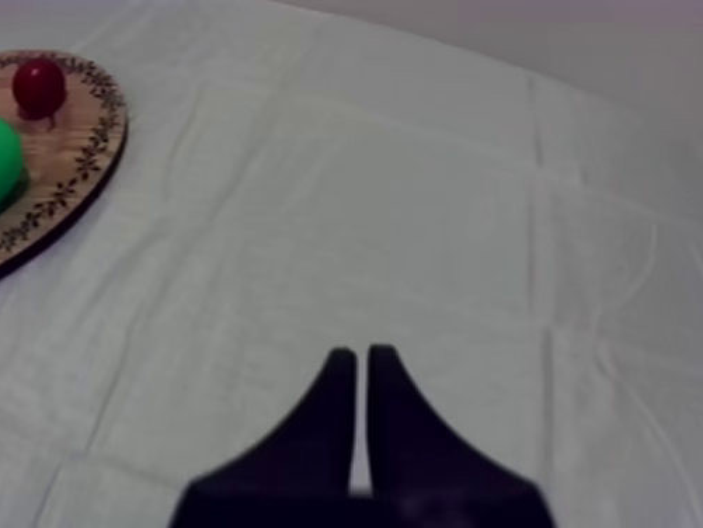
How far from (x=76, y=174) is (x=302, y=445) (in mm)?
356

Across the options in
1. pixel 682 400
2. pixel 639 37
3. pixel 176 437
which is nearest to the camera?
pixel 176 437

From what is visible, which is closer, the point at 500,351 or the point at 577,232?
the point at 500,351

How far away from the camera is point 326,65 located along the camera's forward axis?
0.511 meters

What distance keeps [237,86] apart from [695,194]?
474mm

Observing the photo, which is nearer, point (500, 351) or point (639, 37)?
point (500, 351)

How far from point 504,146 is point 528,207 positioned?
0.080 m

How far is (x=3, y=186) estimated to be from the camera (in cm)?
31.3

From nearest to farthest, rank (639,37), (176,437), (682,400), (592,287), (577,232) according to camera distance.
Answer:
1. (176,437)
2. (682,400)
3. (592,287)
4. (577,232)
5. (639,37)

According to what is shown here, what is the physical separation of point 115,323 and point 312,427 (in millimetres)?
256

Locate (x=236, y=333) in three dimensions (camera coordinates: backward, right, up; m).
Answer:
(-0.306, -0.066, -0.039)

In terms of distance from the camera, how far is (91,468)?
24.0cm

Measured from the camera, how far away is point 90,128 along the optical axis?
391 mm

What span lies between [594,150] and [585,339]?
9.68 inches

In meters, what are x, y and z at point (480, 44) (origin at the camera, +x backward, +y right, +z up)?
(-0.583, 0.147, 0.255)

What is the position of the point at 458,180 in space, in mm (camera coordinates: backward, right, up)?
(-427, 85, 67)

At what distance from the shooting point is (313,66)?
505mm

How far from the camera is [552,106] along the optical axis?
1.775ft

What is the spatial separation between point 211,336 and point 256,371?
1.35 inches

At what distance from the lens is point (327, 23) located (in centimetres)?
57.0

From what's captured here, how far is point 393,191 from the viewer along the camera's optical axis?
0.404 m

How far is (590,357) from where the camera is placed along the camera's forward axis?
332 millimetres

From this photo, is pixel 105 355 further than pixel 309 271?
No
